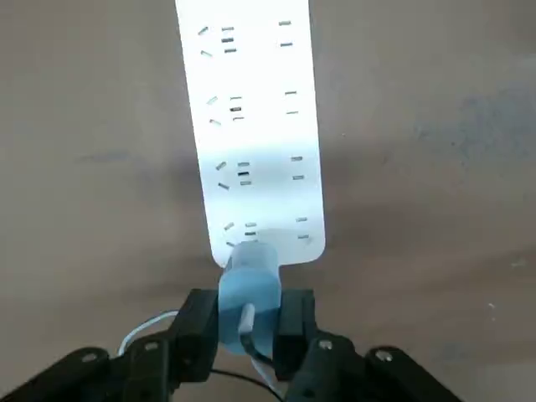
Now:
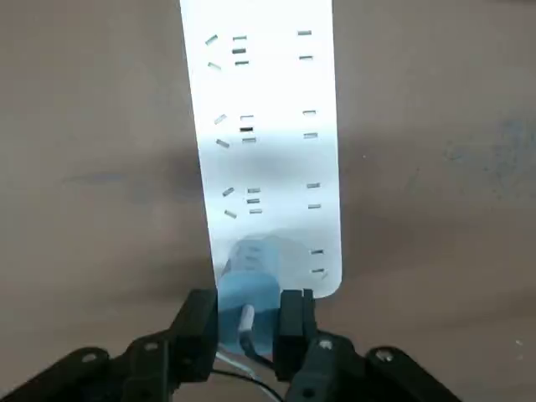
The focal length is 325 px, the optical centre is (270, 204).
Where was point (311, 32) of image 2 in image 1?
[290, 22]
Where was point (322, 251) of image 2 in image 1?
[307, 218]
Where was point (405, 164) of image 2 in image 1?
[380, 141]
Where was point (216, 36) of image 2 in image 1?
[207, 28]
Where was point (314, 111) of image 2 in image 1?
[295, 92]
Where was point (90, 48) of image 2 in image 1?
[96, 41]
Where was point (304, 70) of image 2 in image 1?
[284, 56]
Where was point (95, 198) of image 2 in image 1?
[101, 177]
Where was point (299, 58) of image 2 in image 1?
[280, 45]
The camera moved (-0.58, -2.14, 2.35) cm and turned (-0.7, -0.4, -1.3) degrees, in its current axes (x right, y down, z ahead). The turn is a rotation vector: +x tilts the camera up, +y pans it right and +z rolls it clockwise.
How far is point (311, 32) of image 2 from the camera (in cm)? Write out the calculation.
In image 1: (290, 22)
Lens distortion: small
Corrected for the turn = (290, 22) rotated by (0.7, 0.4, 1.3) degrees = (297, 17)
Shift in y = 17 - 32 = -15 px
Pixels from centre = 17 - 204 = -187 px
Depth = (focal length × move down - pixels from centre × move ahead) / shift = (325 × (-2.14) - (-187) × 2.35) / (-15) = (-695.5 - (-439.45)) / (-15) = -256.05 / (-15) = 17.1 cm
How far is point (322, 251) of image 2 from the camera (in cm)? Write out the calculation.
In image 1: (307, 218)
Lens distortion: small
Corrected for the turn = (307, 218) rotated by (0.7, 0.4, 1.3) degrees = (309, 215)
Shift in y = 215 - 251 = -36 px
Pixels from centre = 215 - 204 = 11 px
Depth = (focal length × move down - pixels from centre × move ahead) / shift = (325 × (-2.14) - 11 × 2.35) / (-36) = (-695.5 - 25.85) / (-36) = -721.35 / (-36) = 20.0 cm
